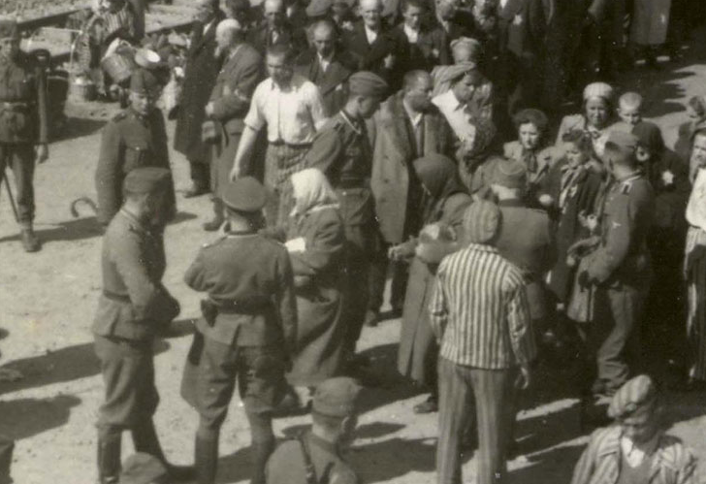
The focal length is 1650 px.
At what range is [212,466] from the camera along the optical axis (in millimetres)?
9189

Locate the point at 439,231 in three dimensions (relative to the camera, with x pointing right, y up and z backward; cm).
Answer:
(53, 7, -1023)

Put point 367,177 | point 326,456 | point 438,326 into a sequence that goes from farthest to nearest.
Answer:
point 367,177 → point 438,326 → point 326,456

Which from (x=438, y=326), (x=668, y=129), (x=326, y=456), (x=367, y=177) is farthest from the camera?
(x=668, y=129)

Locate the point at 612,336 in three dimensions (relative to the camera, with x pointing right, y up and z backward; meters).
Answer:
(1.64, -0.60, -10.53)

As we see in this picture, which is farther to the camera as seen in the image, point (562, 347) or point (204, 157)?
point (204, 157)

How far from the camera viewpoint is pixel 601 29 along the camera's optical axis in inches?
685

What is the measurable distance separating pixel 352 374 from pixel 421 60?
4.03m

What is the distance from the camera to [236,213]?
8941mm

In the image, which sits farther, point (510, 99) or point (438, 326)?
point (510, 99)

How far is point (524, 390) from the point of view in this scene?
9.93 m

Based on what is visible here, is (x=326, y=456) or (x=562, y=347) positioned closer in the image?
(x=326, y=456)

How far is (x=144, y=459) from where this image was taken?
6.18m

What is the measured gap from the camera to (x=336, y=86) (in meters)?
13.0

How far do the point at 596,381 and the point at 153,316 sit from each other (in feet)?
10.5

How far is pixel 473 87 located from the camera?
12444 millimetres

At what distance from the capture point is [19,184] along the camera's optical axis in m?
12.9

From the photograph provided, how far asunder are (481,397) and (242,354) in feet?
4.41

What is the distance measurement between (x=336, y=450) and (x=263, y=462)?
2369mm

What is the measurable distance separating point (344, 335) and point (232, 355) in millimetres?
1616

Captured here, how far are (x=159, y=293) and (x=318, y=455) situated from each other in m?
2.49

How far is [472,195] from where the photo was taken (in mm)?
10757

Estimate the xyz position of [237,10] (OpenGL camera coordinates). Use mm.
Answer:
(-997, 1996, -14184)
